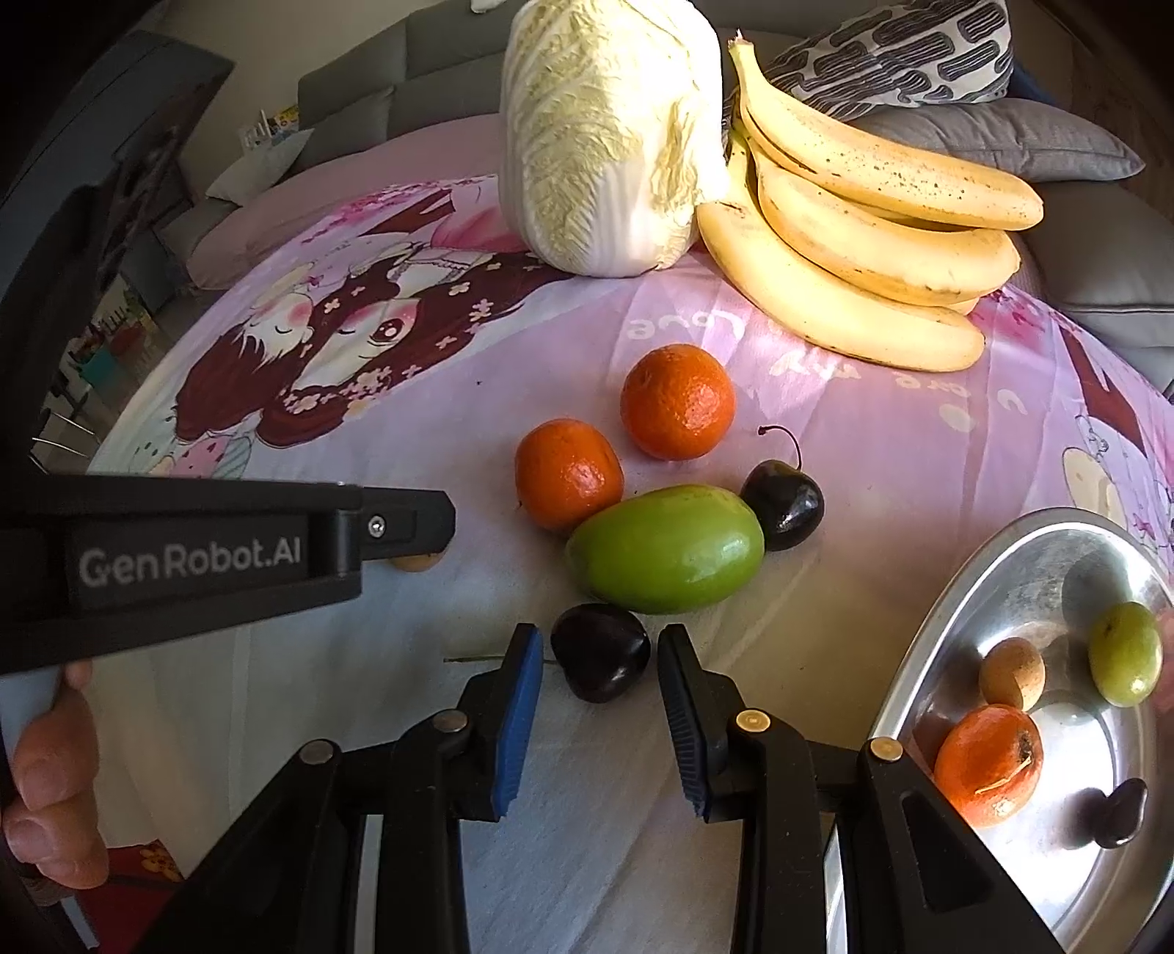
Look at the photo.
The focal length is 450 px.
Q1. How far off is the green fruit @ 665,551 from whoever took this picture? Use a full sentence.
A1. From the viewpoint of this photo, the green fruit @ 665,551 is 4.5 inches away.

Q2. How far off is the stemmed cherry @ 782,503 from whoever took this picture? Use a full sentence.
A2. From the viewpoint of this photo, the stemmed cherry @ 782,503 is 5.0 inches away.

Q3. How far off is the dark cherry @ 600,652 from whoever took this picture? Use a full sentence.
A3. From the viewpoint of this photo, the dark cherry @ 600,652 is 4.5 inches away.

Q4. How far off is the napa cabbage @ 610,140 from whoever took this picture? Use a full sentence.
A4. From the viewpoint of this photo, the napa cabbage @ 610,140 is 5.3 inches away.

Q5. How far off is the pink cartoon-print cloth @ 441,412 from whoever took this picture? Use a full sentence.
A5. From the viewpoint of this photo, the pink cartoon-print cloth @ 441,412 is 7.3 inches away.

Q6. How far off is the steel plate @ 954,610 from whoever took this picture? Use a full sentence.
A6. From the viewpoint of this photo, the steel plate @ 954,610 is 3.5 inches away.

